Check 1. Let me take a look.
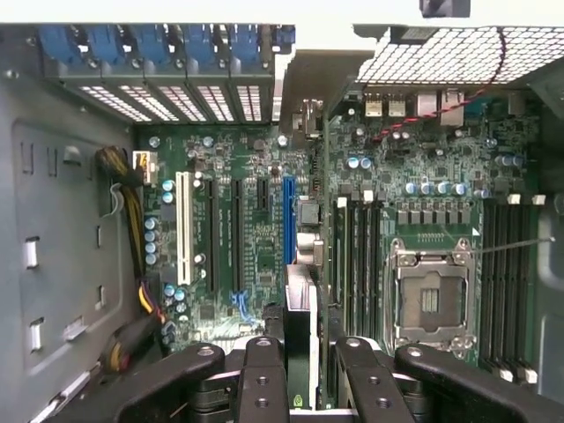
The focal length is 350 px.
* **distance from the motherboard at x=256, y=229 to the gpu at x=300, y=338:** 16.3 cm.
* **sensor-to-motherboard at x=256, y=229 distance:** 27.7 cm.
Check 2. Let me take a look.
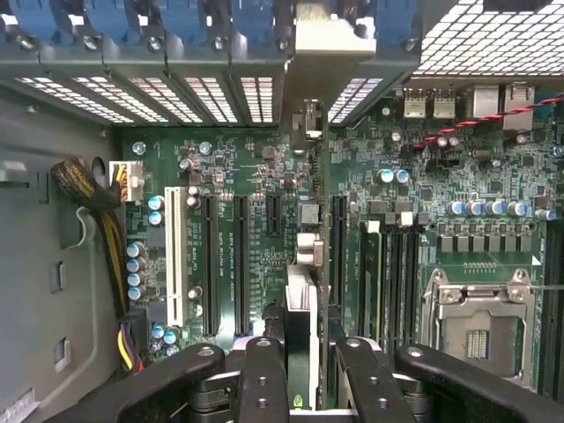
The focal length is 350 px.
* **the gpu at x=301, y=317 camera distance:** 11.9 cm.
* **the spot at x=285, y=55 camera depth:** 11.1 cm.
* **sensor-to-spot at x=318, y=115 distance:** 13.3 cm.
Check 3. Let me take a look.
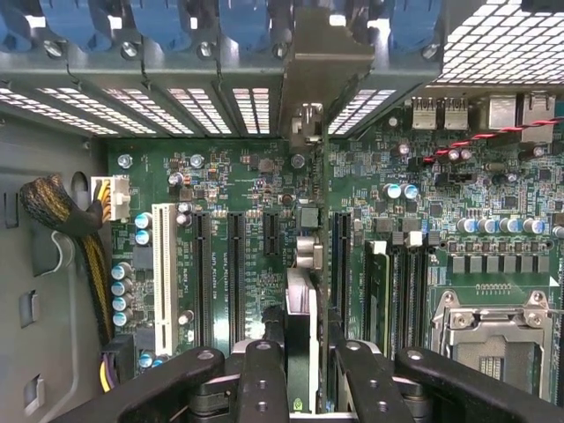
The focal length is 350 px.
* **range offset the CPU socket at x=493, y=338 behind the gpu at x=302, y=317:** 8.9 cm.
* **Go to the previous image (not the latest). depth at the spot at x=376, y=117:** 21.9 cm.
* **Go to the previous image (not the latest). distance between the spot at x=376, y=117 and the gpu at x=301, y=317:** 14.9 cm.
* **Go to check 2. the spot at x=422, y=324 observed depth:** 22.7 cm.
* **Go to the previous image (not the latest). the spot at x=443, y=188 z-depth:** 22.3 cm.
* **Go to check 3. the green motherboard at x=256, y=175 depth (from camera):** 20.3 cm.
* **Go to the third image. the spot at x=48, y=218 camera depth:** 13.4 cm.
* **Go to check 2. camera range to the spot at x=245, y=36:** 10.5 cm.
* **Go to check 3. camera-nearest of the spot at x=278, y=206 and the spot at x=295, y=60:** The spot at x=295, y=60.
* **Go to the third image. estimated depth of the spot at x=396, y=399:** 7.7 cm.
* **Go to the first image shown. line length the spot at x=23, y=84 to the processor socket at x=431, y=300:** 29.9 cm.
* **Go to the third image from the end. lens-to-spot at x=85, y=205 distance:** 20.2 cm.
